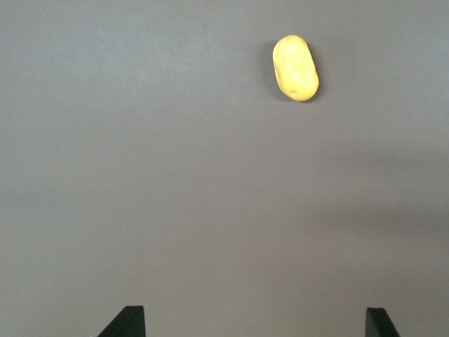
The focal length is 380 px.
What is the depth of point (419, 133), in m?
0.594
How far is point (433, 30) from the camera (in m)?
0.560
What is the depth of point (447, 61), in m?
0.569
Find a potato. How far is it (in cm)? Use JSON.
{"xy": [292, 60], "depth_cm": 51.9}
